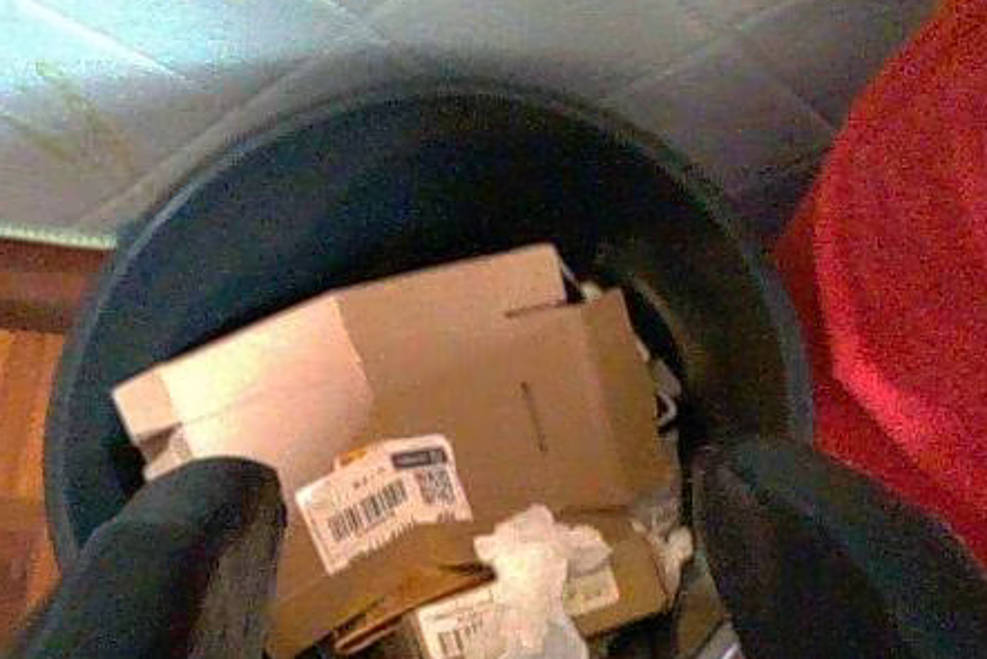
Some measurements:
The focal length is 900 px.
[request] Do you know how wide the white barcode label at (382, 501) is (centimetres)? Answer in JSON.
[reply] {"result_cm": 4.8}
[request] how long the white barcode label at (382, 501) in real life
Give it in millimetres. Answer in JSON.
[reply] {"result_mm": 78}
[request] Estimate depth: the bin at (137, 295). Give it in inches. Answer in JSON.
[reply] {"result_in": 15.9}
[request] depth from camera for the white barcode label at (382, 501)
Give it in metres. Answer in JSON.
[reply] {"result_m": 0.441}
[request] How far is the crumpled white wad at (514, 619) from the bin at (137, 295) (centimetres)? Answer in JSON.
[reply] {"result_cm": 22.4}
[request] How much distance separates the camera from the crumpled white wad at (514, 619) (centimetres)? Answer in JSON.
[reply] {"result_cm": 40.6}
